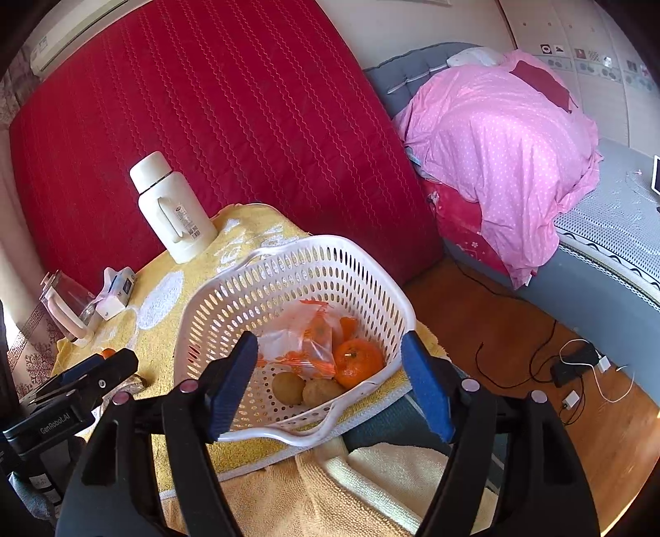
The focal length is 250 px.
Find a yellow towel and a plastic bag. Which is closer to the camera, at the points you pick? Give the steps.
Yellow towel: pixel (147, 327), depth ≈ 35.2 cm
Plastic bag: pixel (299, 340), depth ≈ 17.8 cm
Compare the depths: 17.8 < 35.2
Answer: plastic bag
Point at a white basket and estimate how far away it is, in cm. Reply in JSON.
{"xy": [331, 269], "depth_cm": 24.4}
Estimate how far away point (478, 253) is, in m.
0.94
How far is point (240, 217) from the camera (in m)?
0.55
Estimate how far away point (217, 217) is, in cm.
59.2
